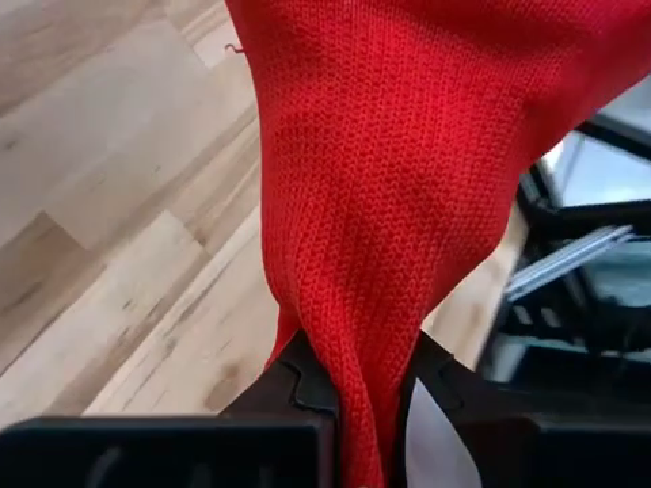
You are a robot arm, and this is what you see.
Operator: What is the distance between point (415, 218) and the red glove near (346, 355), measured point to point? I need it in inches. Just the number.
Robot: 1
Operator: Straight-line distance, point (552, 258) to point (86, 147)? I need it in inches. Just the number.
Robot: 21
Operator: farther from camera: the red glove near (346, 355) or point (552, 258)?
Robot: point (552, 258)
